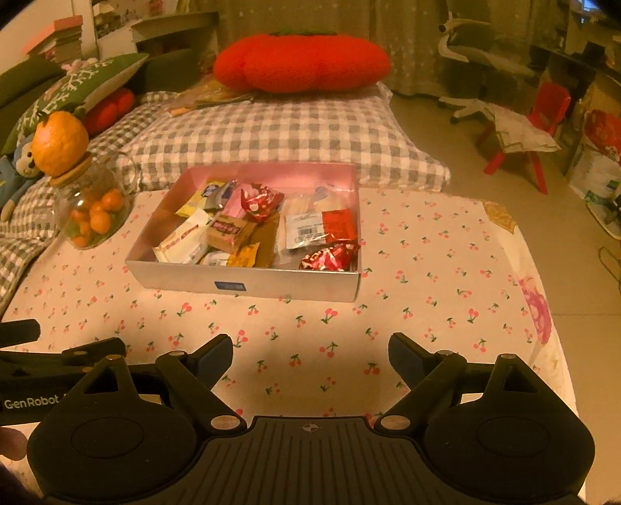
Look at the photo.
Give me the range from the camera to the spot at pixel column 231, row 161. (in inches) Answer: about 16 in
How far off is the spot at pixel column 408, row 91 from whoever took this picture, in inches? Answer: about 65 in
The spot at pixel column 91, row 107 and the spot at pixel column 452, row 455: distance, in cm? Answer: about 85 cm
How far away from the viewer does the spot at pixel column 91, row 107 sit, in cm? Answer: about 48 cm
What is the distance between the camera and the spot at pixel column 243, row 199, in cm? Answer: about 33 cm
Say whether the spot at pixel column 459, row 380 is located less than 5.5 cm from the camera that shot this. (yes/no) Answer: no
